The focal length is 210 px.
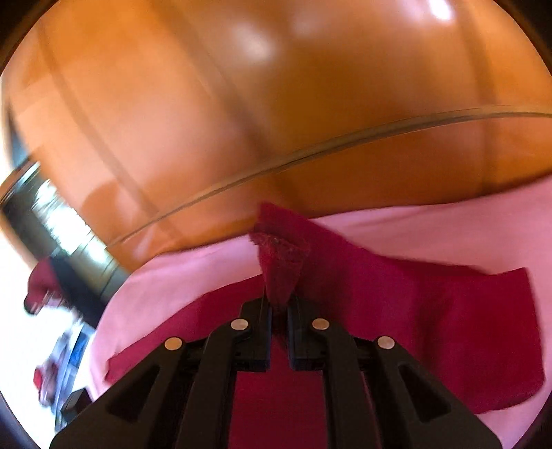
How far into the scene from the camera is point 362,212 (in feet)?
1.189

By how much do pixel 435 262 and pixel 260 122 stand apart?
32.4 cm

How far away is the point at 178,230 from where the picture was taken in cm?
56.7

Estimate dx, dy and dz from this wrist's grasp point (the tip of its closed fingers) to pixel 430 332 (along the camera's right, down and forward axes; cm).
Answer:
(15.7, 6.7, 2.8)

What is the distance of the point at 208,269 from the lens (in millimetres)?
471

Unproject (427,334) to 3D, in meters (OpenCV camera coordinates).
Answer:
(0.155, 0.106, 0.158)

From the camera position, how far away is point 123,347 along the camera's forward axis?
1.435 ft

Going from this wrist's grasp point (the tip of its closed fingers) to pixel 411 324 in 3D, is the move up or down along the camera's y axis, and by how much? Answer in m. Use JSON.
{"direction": "down", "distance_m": 0.063}

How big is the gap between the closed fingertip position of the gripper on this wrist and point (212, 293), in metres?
0.284

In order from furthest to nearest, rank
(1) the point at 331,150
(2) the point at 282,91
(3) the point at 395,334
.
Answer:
1. (1) the point at 331,150
2. (2) the point at 282,91
3. (3) the point at 395,334

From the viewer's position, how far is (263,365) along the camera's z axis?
0.226 ft

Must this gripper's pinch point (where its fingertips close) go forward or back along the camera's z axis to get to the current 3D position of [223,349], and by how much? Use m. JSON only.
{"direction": "back", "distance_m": 0.065}

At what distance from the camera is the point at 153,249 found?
679 mm

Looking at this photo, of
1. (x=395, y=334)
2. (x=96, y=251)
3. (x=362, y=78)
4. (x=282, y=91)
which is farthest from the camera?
(x=96, y=251)

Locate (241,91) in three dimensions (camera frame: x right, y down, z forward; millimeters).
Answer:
(-49, -205, 265)

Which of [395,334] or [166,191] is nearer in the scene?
[395,334]

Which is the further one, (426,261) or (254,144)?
(254,144)

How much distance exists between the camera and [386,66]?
18.8 centimetres

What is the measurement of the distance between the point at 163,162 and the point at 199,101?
175 mm

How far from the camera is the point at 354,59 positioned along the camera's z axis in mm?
195

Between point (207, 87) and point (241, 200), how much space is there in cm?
23.8

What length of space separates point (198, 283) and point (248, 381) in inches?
11.15

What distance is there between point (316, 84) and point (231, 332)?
0.297m

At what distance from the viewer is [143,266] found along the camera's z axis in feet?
2.338

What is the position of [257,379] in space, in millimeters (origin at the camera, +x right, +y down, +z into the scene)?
(-22, 189, 223)

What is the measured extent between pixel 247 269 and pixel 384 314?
271 mm

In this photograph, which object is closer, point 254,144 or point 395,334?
point 395,334
